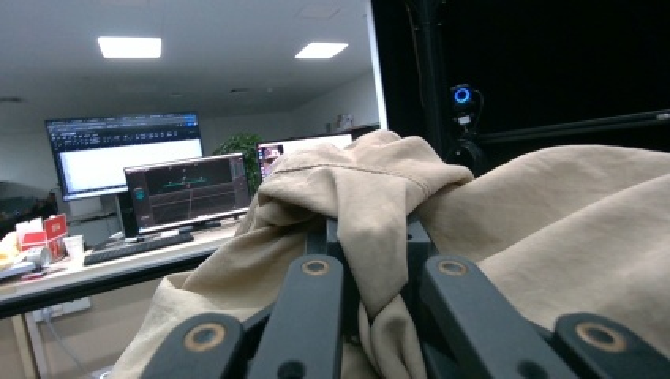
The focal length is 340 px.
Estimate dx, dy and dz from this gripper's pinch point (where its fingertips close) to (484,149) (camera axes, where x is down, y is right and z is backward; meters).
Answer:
(-0.160, 0.549, -1.167)

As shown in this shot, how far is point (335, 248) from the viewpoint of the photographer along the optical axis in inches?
3.36

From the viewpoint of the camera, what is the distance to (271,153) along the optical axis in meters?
1.770

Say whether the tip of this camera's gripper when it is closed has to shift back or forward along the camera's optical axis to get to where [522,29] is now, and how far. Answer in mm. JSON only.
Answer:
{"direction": "forward", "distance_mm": 986}

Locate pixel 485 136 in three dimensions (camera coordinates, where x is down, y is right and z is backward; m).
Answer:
(-0.196, 0.554, -1.257)

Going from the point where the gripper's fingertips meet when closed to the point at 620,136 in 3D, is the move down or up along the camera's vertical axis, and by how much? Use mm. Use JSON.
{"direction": "up", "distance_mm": 151}

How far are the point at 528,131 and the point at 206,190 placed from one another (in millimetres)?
1483

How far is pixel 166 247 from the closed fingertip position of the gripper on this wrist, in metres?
1.588

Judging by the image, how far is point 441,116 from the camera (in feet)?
4.317

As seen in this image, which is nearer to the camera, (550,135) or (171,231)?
(550,135)

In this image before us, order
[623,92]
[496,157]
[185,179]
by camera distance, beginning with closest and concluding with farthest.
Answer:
[623,92], [496,157], [185,179]

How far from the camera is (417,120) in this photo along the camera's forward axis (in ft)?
4.644

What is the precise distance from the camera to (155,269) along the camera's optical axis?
1.040 metres

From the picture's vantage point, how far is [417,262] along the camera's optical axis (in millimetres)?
85

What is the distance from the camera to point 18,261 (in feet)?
5.088

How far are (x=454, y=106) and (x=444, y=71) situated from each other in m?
0.140

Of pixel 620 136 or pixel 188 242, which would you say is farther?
pixel 188 242

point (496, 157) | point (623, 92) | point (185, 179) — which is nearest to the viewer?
point (623, 92)

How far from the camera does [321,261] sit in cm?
7.7

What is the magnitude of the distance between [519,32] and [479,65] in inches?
6.33

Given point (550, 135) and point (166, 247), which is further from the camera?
point (166, 247)

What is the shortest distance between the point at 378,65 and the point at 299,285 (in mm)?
1430

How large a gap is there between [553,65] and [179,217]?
173.1 centimetres

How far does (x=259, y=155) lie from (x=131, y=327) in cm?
94.3

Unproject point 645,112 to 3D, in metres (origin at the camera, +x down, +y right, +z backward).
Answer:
(-0.196, 0.788, -0.865)

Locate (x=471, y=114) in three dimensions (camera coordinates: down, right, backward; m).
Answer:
(-0.283, 0.512, -1.283)

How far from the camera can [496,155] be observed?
1.247m
